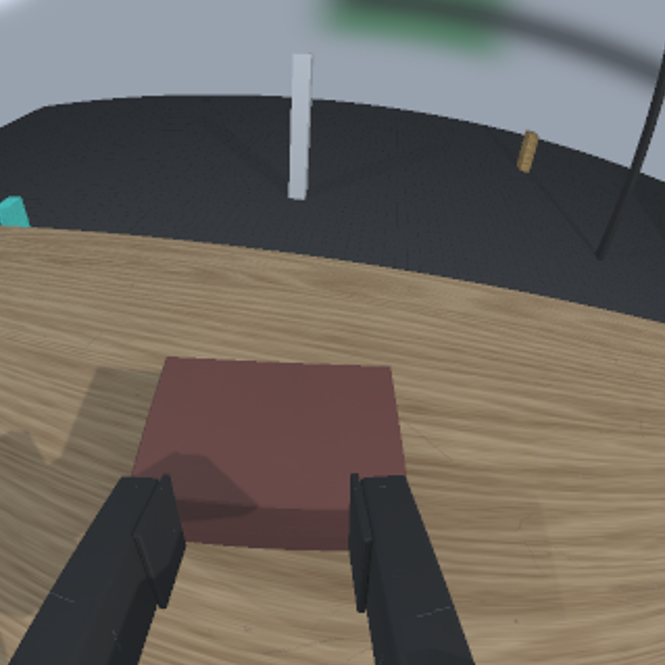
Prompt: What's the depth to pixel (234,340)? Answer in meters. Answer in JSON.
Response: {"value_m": 0.215}

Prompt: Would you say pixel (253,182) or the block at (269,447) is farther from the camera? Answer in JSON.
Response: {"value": "pixel (253,182)"}

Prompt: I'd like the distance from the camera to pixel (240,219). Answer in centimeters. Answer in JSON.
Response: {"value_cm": 189.7}

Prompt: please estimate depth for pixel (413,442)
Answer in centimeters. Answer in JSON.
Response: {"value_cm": 17.9}

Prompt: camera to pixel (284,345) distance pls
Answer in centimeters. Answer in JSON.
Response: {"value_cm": 21.6}

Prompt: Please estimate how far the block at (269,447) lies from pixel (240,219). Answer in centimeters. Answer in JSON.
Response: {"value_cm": 190.6}

